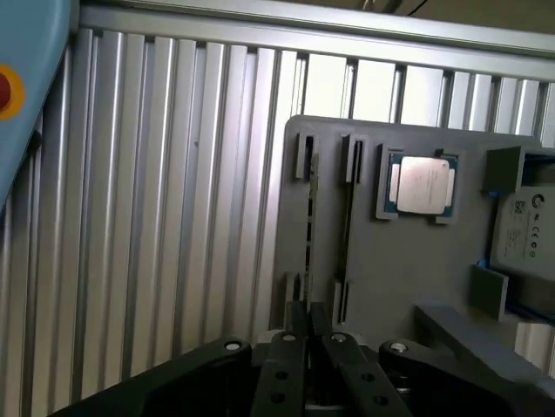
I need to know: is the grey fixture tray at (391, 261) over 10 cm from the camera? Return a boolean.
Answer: True
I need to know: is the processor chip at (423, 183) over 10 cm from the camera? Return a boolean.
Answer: True
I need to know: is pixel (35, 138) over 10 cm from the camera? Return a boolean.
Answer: True
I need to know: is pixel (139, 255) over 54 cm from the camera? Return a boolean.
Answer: False
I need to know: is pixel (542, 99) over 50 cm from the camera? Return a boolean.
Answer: False
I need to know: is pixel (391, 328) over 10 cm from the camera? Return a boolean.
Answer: True
